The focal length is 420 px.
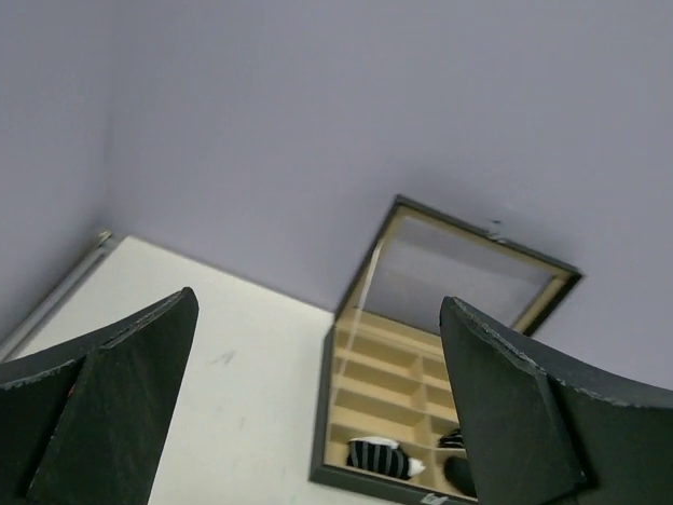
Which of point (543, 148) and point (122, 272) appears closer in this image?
point (543, 148)

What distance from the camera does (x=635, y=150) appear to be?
58.4 cm

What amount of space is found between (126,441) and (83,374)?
1.07 inches

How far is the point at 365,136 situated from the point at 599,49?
1.017 ft

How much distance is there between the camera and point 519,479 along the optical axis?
86 millimetres

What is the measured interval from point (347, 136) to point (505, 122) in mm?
219

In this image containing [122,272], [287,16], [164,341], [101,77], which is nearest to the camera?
[164,341]

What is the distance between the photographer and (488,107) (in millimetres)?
571

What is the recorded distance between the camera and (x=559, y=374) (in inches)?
3.10

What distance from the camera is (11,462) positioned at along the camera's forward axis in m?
0.066

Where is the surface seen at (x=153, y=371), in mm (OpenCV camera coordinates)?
(-50, 32, 114)

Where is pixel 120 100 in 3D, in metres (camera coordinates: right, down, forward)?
(-0.316, -0.221, 0.610)

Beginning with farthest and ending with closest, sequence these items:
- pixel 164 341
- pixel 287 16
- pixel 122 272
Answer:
pixel 122 272 → pixel 287 16 → pixel 164 341

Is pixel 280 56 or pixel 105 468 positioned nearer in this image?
pixel 105 468

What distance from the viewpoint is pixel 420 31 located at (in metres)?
0.525

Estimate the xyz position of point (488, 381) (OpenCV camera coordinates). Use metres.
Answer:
(0.038, 0.032, 0.104)

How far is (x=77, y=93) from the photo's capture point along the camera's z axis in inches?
21.28

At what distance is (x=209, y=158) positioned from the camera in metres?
0.649

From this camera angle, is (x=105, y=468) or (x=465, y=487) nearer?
(x=105, y=468)

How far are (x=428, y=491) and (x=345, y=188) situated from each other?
44.6 centimetres

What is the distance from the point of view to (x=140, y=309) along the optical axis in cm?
65.6

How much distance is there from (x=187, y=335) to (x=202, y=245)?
0.638m

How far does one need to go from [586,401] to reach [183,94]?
639mm
